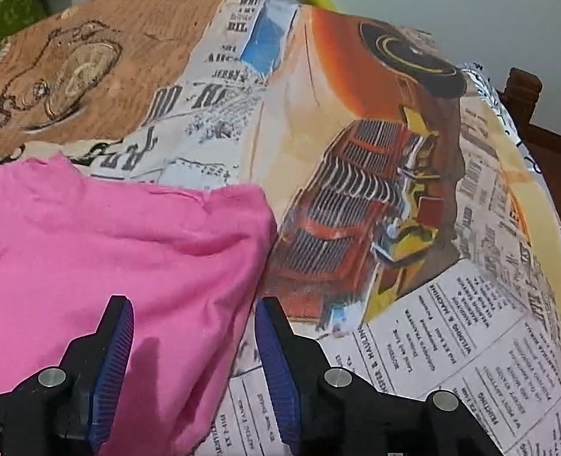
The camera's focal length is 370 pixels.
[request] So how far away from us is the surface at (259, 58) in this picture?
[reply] Around 41.3 cm
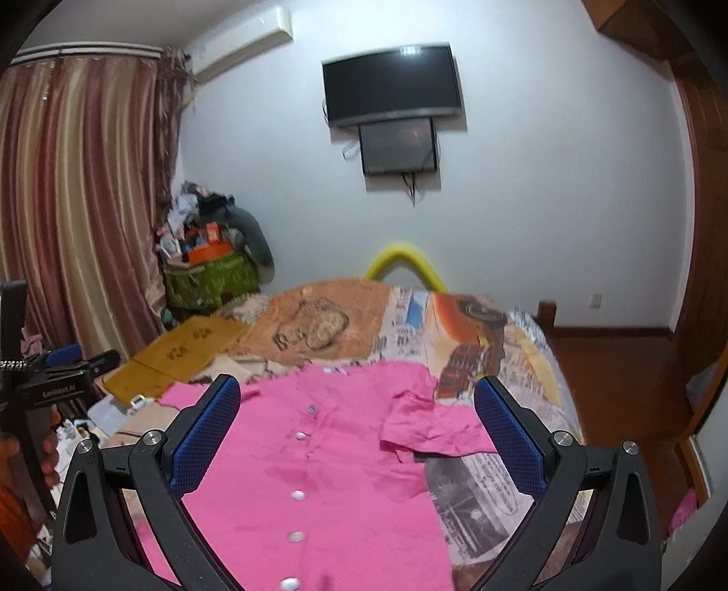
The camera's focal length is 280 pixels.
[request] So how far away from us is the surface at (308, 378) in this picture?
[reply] Around 51.5 cm
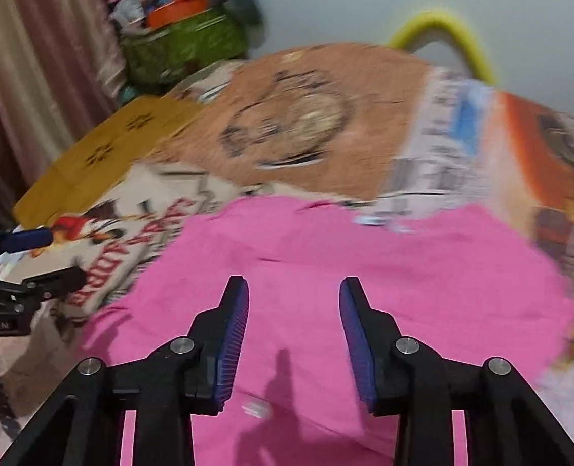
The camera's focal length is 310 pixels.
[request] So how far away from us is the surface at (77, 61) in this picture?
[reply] Around 117.8 cm
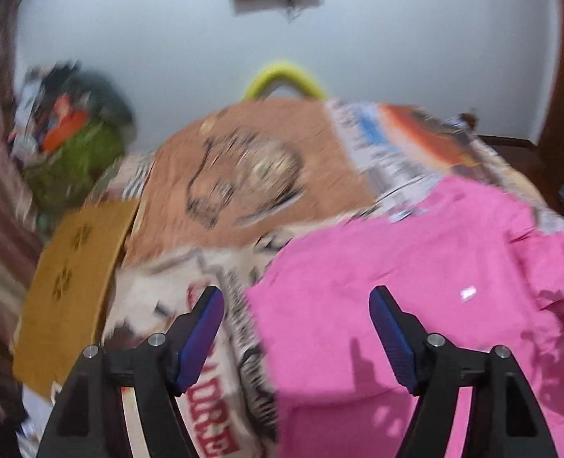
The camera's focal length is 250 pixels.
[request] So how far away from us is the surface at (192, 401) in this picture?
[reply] Around 17.6 cm
